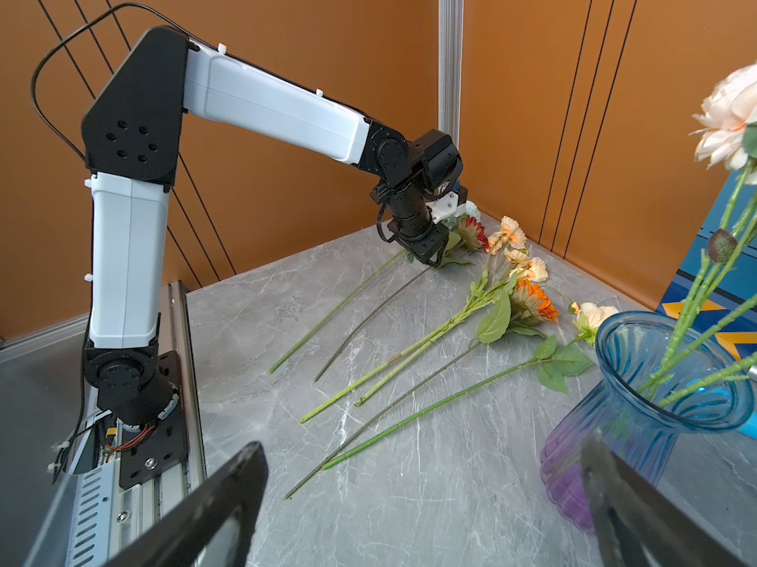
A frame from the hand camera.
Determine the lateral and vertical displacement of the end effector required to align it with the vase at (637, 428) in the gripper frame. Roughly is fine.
Go 17 cm right and 13 cm down.
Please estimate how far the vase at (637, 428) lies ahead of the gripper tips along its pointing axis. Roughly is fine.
About 12 cm.
